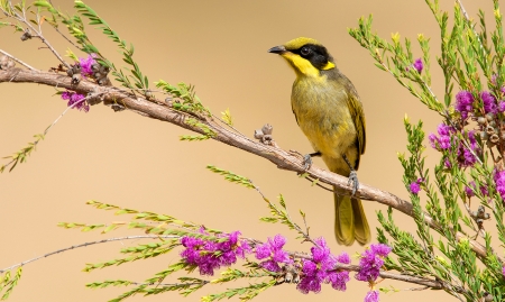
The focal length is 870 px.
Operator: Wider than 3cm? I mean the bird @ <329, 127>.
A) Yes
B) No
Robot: A)
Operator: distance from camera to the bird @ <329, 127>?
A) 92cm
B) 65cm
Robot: B)
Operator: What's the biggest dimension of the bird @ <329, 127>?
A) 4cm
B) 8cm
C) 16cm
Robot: C)
